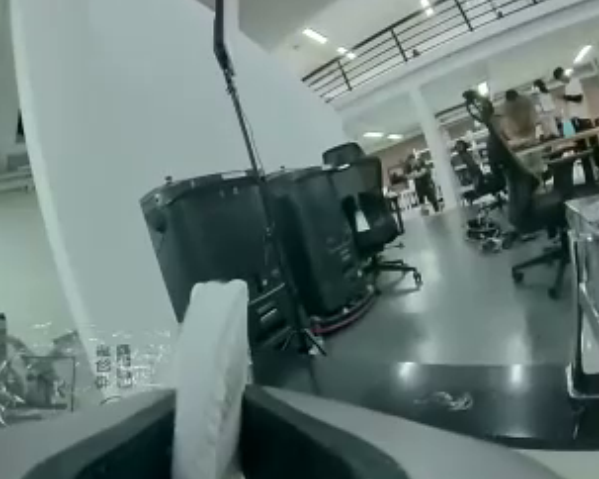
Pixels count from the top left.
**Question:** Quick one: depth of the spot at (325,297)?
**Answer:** 1.76 meters

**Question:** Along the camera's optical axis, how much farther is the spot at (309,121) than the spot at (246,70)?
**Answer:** 0.68 meters

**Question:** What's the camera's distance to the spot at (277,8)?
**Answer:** 5.34 meters

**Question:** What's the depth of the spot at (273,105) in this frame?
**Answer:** 2.79 meters

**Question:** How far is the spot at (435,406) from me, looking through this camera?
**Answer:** 0.29 meters

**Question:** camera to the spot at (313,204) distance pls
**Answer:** 1.85 meters

